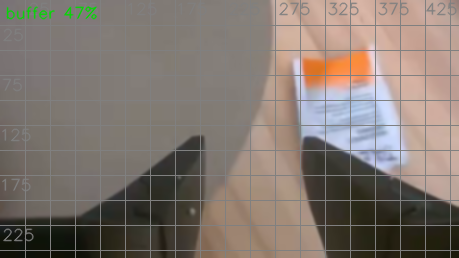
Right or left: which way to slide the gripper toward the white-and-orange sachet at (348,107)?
Right.

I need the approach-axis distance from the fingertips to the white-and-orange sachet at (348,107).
9.8 cm.

